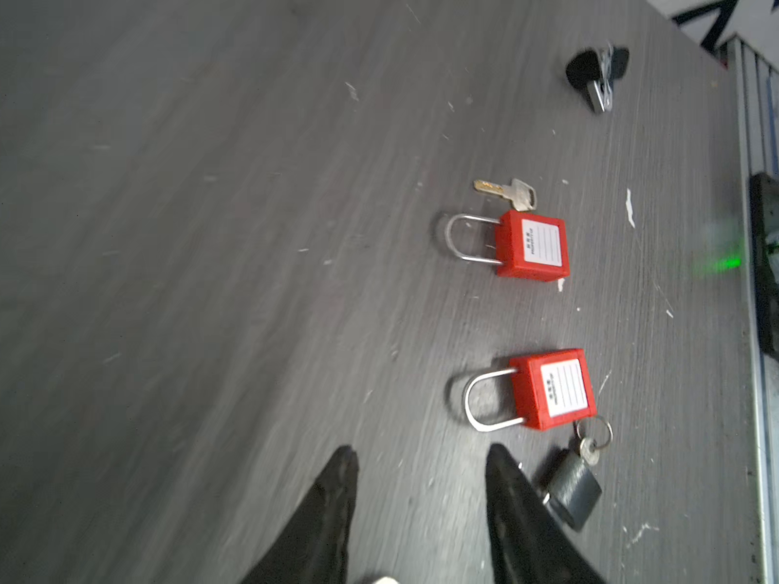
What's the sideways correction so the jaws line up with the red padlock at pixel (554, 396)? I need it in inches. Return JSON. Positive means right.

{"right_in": 3.2}

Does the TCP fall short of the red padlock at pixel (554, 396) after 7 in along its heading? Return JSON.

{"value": false}

